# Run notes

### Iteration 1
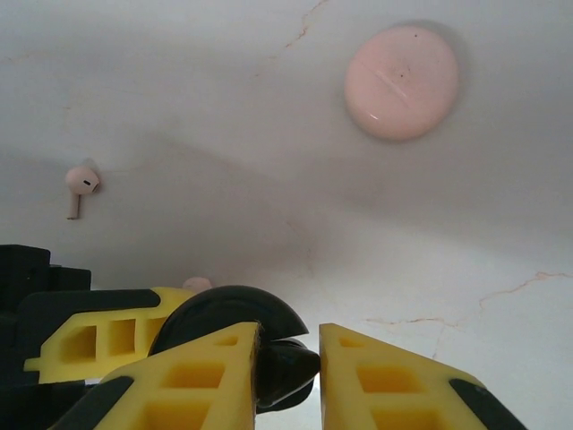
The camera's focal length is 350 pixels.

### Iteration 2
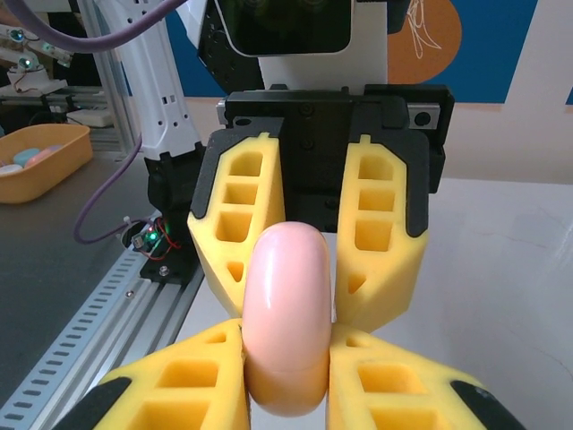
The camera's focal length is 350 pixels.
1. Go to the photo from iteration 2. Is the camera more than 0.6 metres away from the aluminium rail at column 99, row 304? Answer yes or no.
No.
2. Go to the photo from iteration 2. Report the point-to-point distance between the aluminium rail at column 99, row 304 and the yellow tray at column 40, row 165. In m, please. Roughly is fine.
A string stretched from the aluminium rail at column 99, row 304 to the yellow tray at column 40, row 165 would measure 0.35 metres.
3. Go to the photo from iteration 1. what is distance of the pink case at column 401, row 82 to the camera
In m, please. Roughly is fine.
Seen from the camera, the pink case at column 401, row 82 lies at a depth of 0.15 metres.
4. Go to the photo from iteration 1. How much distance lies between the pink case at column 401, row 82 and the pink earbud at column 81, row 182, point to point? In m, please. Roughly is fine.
The pink case at column 401, row 82 and the pink earbud at column 81, row 182 are 0.18 metres apart.
